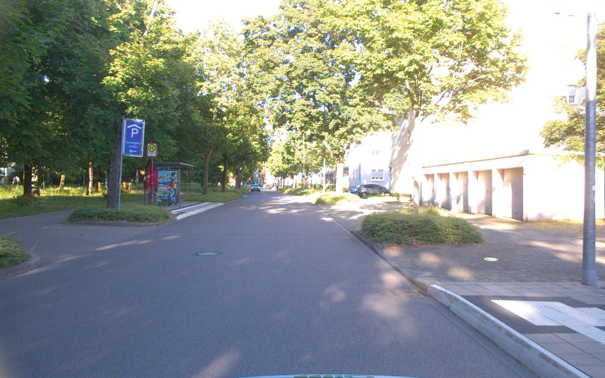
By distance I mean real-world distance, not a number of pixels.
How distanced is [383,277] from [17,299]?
5.96 metres

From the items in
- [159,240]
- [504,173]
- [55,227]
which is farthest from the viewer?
[504,173]

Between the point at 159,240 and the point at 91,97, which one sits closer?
the point at 159,240

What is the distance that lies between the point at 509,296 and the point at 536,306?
0.61m

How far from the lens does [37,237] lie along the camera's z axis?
47.8ft

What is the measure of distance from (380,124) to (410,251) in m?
23.0

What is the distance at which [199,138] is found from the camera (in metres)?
39.9

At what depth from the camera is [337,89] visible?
118ft

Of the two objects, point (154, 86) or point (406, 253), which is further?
point (154, 86)

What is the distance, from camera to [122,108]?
20.1m

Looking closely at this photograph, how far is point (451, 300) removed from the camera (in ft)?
22.8

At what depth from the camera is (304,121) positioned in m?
40.4

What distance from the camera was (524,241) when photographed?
1316 cm

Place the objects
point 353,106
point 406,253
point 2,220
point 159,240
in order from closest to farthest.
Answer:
point 406,253
point 159,240
point 2,220
point 353,106

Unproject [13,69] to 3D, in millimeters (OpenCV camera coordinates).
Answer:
(-4984, -1876, 8624)

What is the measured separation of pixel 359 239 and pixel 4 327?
34.5ft

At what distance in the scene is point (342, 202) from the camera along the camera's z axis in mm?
36408

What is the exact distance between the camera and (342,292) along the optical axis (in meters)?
7.92

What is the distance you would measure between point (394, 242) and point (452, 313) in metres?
6.03

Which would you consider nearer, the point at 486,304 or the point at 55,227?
the point at 486,304

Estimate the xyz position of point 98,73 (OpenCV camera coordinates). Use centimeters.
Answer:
(-768, -394, 1867)

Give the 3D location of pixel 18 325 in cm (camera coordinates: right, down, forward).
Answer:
(-350, 162, 617)

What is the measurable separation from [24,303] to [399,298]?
5.46 meters
